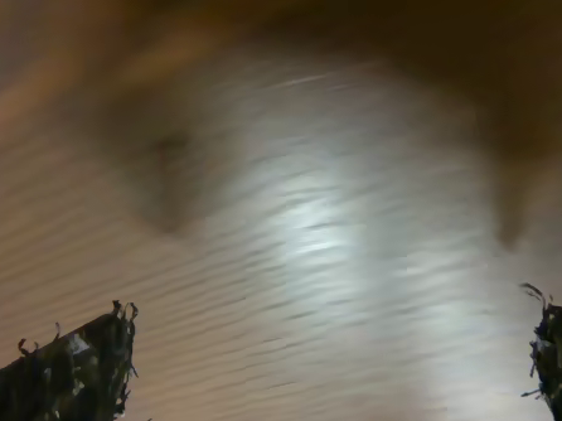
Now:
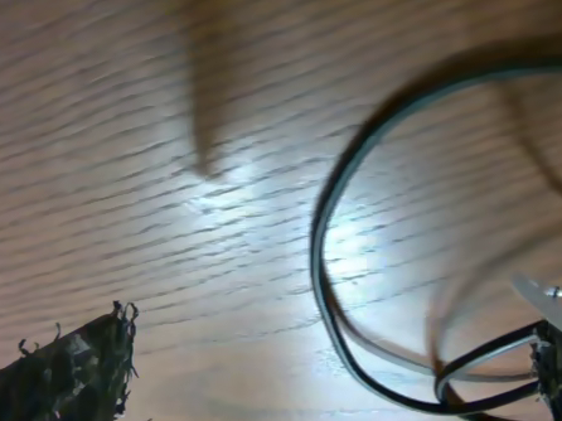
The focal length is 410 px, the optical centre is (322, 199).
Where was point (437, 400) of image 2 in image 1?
out of view
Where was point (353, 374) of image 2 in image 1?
out of view
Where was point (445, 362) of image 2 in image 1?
out of view
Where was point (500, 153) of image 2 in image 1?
out of view
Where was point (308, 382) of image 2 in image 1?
out of view
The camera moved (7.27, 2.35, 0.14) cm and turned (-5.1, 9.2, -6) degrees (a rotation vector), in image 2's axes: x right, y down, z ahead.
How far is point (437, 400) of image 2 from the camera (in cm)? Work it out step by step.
Same point in image 1: out of view, so can't triangulate
Depth ≈ 18.5 cm
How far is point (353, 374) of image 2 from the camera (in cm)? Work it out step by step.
Same point in image 1: out of view, so can't triangulate
Depth ≈ 17.3 cm
